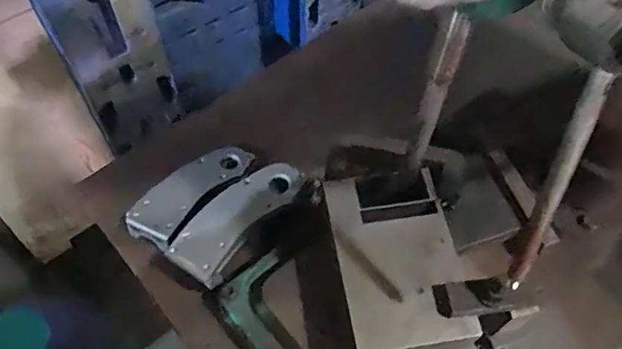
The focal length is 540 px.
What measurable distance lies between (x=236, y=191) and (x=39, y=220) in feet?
2.338

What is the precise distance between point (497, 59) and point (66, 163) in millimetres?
876

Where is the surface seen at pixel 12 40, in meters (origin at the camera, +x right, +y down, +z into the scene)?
(-0.487, -0.219, 0.880)

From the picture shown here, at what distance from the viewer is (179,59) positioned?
3.563 feet

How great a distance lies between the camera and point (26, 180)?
3.669 feet

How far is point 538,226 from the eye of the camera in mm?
352

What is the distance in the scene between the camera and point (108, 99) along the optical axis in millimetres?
875

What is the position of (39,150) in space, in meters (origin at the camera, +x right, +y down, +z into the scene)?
(-0.546, -0.049, 1.086)

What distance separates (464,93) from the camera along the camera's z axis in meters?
0.821

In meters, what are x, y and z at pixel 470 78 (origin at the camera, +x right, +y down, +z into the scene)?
(0.239, -0.144, 0.809)

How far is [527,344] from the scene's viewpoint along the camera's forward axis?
0.558 meters

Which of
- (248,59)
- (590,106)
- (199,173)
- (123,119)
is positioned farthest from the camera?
(248,59)

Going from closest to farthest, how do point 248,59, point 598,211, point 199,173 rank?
point 598,211 < point 199,173 < point 248,59

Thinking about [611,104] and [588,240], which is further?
[588,240]

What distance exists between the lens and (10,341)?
495 millimetres

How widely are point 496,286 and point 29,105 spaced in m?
0.892

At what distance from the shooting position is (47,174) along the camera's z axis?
3.717ft

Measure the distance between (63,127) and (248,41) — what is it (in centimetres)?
41.1

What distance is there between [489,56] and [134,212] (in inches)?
21.14

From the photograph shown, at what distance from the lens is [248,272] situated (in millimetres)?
631

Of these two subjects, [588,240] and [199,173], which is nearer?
[588,240]

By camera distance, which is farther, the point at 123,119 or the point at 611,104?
the point at 123,119

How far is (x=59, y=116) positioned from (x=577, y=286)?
3.082ft
